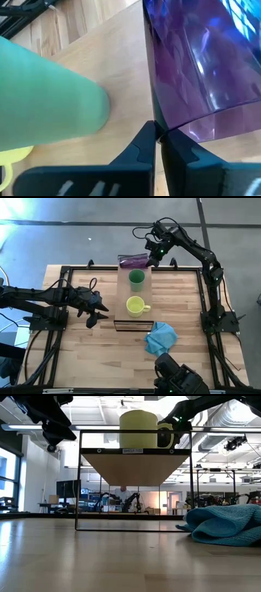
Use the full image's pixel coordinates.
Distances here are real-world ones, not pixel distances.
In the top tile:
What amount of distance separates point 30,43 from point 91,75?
0.482m

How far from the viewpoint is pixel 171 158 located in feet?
0.246

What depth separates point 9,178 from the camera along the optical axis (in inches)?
9.69

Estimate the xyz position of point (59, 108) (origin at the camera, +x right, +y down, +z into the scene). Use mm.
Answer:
(-54, 8, 140)

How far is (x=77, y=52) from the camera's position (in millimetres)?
257

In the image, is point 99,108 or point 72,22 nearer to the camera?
point 99,108

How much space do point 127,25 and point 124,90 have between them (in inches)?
3.22

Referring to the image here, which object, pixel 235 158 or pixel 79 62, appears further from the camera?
pixel 79 62

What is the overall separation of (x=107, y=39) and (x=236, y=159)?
0.196 metres

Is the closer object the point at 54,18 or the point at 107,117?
the point at 107,117

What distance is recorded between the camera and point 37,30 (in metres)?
0.587

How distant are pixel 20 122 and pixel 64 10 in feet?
1.679

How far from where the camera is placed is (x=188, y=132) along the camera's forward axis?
4.93 inches

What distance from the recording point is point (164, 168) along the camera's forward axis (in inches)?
3.45

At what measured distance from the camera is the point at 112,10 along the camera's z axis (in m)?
0.431

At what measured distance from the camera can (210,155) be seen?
63 millimetres

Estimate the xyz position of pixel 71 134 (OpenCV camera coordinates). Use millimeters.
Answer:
(-55, 35, 170)
